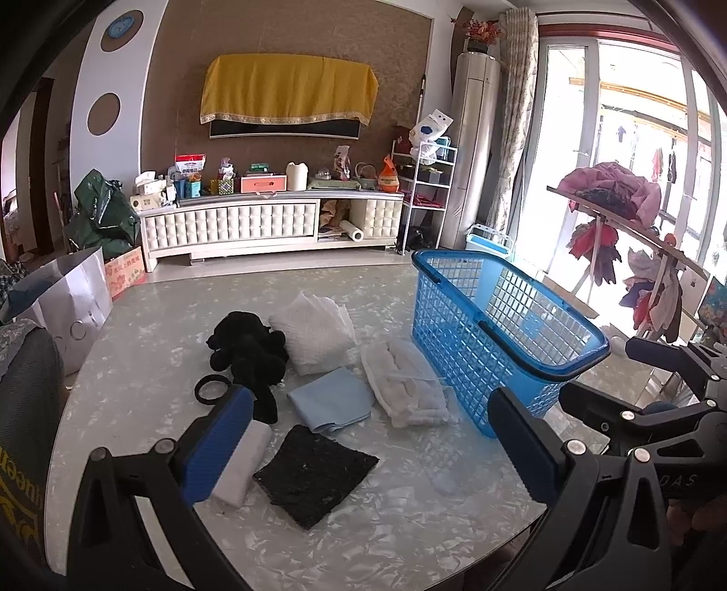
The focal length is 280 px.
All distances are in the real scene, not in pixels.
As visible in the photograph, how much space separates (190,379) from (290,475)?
18.5cm

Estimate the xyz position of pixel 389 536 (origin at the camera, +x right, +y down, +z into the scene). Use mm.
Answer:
(17, 197, 177)

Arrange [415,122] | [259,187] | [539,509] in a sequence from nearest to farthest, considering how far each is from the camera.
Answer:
[539,509], [259,187], [415,122]

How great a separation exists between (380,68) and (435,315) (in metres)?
2.028

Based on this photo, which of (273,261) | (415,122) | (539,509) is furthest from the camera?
(415,122)

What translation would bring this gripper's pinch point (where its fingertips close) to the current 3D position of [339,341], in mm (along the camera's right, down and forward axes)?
(-35, 10, 207)

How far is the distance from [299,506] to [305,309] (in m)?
0.263

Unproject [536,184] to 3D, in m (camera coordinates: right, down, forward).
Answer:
(1.307, -0.935, 1.741)

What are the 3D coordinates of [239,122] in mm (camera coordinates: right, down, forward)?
(-802, -1130, 1320)

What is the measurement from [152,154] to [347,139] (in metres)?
1.355

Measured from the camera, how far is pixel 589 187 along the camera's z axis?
0.653 metres

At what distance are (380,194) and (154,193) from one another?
136.7cm

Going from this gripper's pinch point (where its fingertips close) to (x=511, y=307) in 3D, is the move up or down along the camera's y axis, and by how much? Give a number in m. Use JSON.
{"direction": "up", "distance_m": 0.031}

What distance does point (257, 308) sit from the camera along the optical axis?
0.446 metres

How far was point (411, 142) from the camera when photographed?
5.238 ft

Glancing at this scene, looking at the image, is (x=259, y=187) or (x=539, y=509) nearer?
(x=539, y=509)

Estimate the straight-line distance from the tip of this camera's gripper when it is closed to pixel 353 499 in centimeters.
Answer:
16.0

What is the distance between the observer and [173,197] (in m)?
1.169

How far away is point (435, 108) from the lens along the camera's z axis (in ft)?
5.698

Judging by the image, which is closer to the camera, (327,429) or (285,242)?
(327,429)

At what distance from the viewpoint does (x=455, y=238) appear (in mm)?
2011

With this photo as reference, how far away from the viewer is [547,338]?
0.328 m

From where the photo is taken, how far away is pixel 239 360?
28.1 centimetres

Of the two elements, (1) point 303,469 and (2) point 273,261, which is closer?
(1) point 303,469

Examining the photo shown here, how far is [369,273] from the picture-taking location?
0.602 meters

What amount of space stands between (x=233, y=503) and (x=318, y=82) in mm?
1989

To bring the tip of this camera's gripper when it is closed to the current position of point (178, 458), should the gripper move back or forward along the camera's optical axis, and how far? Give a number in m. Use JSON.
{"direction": "back", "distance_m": 0.075}
